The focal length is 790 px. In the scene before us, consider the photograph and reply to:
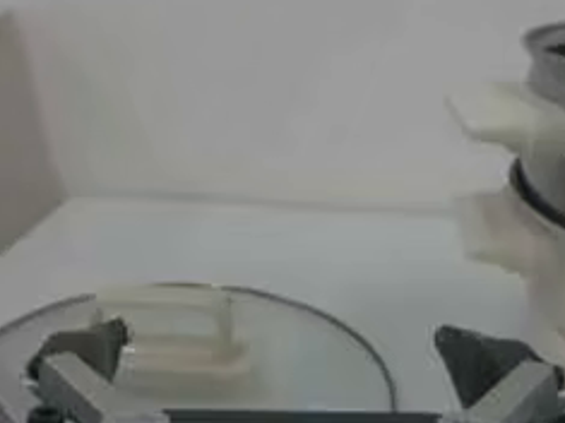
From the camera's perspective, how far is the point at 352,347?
1.799ft

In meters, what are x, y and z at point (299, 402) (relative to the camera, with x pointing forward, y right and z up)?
(0.492, 0.009, -0.115)

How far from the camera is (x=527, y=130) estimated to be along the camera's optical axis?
1.135 ft

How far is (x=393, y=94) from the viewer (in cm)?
76.1

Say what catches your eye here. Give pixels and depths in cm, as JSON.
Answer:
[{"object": "lid", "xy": [205, 335], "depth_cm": 47.0}]

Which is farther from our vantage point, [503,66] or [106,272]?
[503,66]

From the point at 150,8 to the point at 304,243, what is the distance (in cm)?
28.4

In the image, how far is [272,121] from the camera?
31.07 inches

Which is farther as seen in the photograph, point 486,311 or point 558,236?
point 486,311

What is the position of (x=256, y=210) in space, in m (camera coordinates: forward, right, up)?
(0.783, -0.027, 0.002)

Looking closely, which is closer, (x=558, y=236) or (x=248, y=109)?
(x=558, y=236)

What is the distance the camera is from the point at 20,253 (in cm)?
69.9

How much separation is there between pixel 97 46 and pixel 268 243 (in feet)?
0.92

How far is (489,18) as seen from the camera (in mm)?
726

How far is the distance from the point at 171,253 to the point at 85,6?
28.1cm

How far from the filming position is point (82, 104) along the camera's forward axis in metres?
0.82

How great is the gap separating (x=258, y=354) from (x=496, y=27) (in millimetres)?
387

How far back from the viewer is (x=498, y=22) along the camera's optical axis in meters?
0.72
